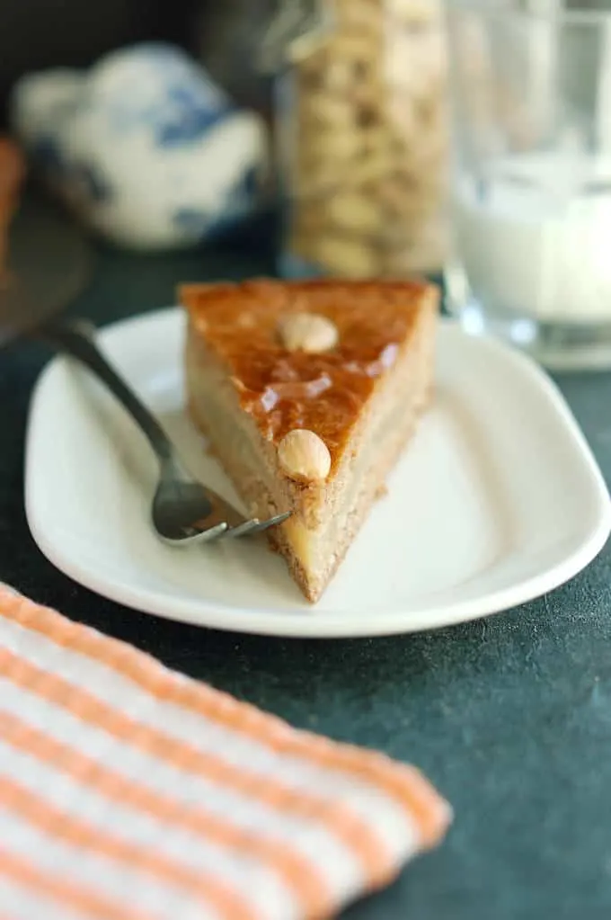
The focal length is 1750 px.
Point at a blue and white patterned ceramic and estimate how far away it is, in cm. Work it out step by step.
Location: (144, 147)
Edge pixels: (13, 95), (259, 192)
Apparent span = √((259 - 13)² + (192 - 95)²) = 264 px
Physical span ≈ 10.7 cm
Distance from the camera = focal length · physical span / apparent span = 1750 · 10.7 / 264 = 70.9 cm
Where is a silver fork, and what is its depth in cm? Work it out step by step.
Location: (174, 484)
Edge pixels: (58, 322), (220, 535)
Apparent span = √((220 - 58)² + (535 - 322)²) = 268 px
Physical span ≈ 8.1 cm
Distance from the camera = focal length · physical span / apparent span = 1750 · 8.1 / 268 = 52.9 cm
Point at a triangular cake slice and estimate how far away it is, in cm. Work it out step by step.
Location: (309, 398)
Edge pixels: (309, 282), (312, 600)
Apparent span = √((312 - 309)² + (600 - 282)²) = 318 px
Physical span ≈ 10.0 cm
Distance from the camera = focal length · physical span / apparent span = 1750 · 10.0 / 318 = 55.0 cm
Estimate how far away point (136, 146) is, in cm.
69.5
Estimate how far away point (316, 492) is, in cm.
49.2
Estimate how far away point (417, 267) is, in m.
0.684
